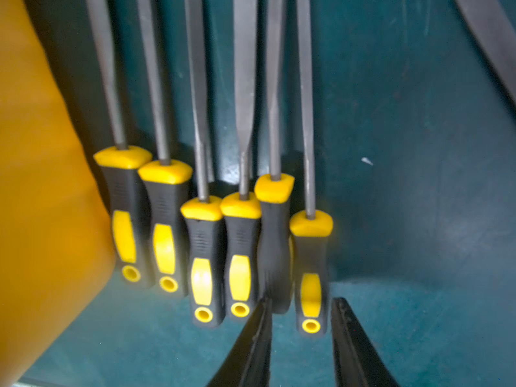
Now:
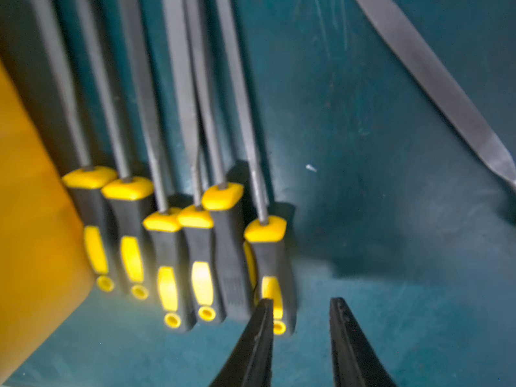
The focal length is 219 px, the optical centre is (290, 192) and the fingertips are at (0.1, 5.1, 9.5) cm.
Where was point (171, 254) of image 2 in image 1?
[208, 245]
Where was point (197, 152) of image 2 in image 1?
[250, 136]
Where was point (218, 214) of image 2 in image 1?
[269, 206]
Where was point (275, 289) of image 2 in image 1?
[316, 286]
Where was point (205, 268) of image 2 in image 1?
[245, 262]
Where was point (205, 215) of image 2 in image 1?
[252, 205]
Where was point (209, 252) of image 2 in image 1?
[251, 245]
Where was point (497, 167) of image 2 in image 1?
out of view
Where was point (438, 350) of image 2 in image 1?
[466, 354]
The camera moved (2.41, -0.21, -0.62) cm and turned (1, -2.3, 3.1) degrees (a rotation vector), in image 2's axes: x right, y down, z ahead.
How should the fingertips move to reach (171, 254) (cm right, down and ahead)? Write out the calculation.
Same point in image 1: (208, 245)
Lens distortion: small
Corrected for the turn = (208, 245) rotated by (-1, 2.3, -3.1) degrees = (221, 252)
Parallax in x = 221 - 171 = 50 px
Pixels from centre = 221 - 290 = -69 px
Depth = (focal length · move right - pixels from centre · move ahead) / parallax = (219 · 2.41 - (-69) · (-0.62)) / 50 = (527.79 - 42.78) / 50 = 485.01 / 50 = 9.7 cm
Right of the camera = (x - centre x) · depth / focal length = (171 - 290) · 9.7 / 219 = -5.3 cm
Down from the camera = (y - centre y) · depth / focal length = (254 - 192) · 9.7 / 219 = 2.7 cm
Offset = (right, down, depth) - fingertips = (-5.3, 2.7, 9.7) - (0.1, 5.1, 9.5) = (-5.4, -2.4, 0.2) cm
If I closed now, would that point be between the fingertips? no
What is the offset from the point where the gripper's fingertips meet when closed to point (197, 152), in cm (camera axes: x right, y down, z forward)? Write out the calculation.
Same point in image 1: (250, 136)
Lens distortion: small
Corrected for the turn = (250, 136) rotated by (-1, 2.3, -3.1) degrees = (256, 142)
Parallax in x = 256 - 197 = 59 px
Pixels from centre = 256 - 290 = -34 px
Depth = (focal length · move right - pixels from centre · move ahead) / parallax = (219 · 2.41 - (-34) · (-0.62)) / 59 = (527.79 - 21.08) / 59 = 506.71 / 59 = 8.6 cm
Right of the camera = (x - centre x) · depth / focal length = (197 - 290) · 8.6 / 219 = -3.7 cm
Down from the camera = (y - centre y) · depth / focal length = (152 - 192) · 8.6 / 219 = -1.6 cm
Offset = (right, down, depth) - fingertips = (-3.7, -1.6, 8.6) - (0.1, 5.1, 9.5) = (-3.8, -6.7, -0.9) cm
If I closed now, would that point be between the fingertips? no
